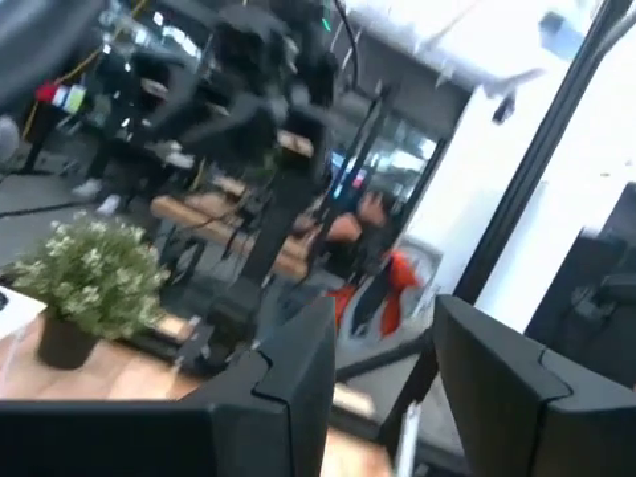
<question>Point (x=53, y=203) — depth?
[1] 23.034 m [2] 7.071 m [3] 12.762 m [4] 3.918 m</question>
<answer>4</answer>
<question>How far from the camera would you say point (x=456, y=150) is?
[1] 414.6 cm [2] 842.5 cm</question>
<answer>1</answer>
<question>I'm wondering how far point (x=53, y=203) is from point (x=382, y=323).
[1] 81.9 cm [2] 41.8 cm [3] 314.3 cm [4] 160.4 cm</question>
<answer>3</answer>
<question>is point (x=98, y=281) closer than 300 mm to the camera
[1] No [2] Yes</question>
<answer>1</answer>
